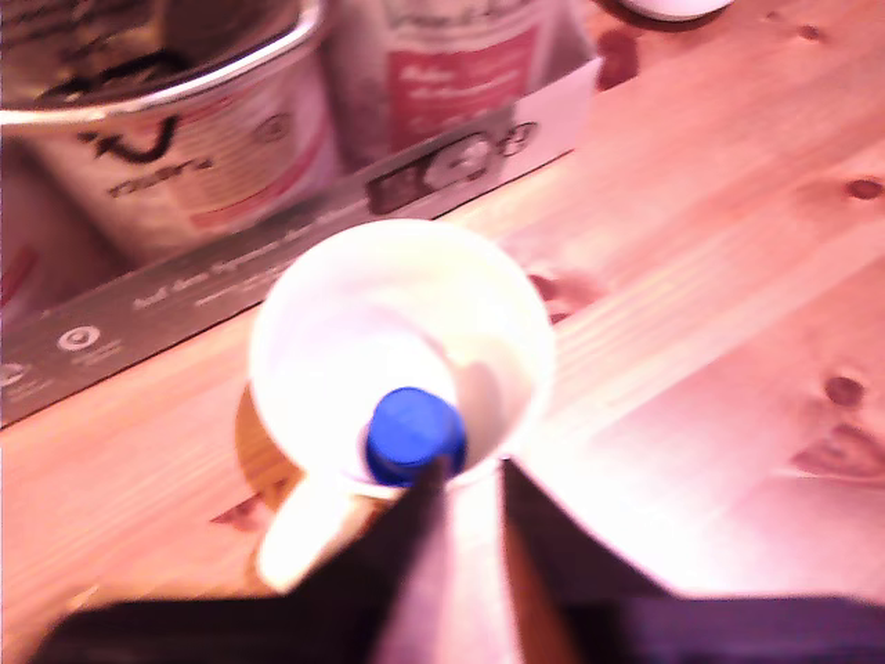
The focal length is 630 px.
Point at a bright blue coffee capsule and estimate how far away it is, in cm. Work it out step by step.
Location: (416, 428)
Edges: (368, 436), (465, 436)
Span in the image = 465 - 368 = 97 px
True span ≈ 3.2 cm
Depth = focal length × true span / span in the image = 630 × 3.2 / 97 = 20.8 cm
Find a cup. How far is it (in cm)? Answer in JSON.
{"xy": [397, 303], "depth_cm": 22.1}
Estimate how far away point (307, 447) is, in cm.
16.9
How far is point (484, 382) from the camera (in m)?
0.226
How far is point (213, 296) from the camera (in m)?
0.240
